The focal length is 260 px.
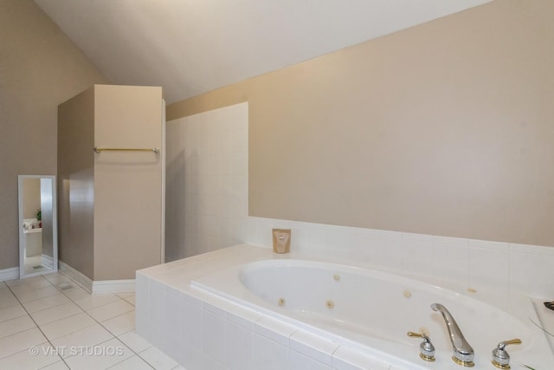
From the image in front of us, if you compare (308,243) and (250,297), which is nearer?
(250,297)

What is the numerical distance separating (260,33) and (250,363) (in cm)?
220

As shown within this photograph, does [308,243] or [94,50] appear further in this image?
[94,50]

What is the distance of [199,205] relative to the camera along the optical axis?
2.90m

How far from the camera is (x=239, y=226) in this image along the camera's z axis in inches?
101

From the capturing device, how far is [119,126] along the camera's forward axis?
7.82 feet

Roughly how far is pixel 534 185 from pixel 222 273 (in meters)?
1.75

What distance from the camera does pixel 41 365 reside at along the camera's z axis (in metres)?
1.44

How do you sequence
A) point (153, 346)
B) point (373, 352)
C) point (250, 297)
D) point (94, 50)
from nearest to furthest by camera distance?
point (373, 352), point (250, 297), point (153, 346), point (94, 50)

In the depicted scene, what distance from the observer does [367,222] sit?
1835mm

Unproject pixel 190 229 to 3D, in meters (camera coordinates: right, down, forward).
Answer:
(-1.00, 0.50, 3.01)

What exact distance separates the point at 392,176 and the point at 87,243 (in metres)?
2.68

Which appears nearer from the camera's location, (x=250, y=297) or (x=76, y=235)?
(x=250, y=297)

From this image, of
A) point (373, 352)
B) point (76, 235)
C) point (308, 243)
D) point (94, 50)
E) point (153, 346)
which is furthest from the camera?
point (94, 50)

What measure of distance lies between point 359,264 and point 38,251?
3463 mm

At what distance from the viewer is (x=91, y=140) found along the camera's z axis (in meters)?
2.40

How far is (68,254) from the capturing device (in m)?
2.82

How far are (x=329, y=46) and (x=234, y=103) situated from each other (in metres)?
1.06

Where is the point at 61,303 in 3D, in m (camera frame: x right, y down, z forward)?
(-1.79, 0.99, 2.19)

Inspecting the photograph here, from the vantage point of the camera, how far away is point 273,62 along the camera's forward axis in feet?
7.42

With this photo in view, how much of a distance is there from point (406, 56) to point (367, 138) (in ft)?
1.81

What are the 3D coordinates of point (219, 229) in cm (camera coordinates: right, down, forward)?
(-59, 46, 271)

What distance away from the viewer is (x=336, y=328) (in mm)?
1021
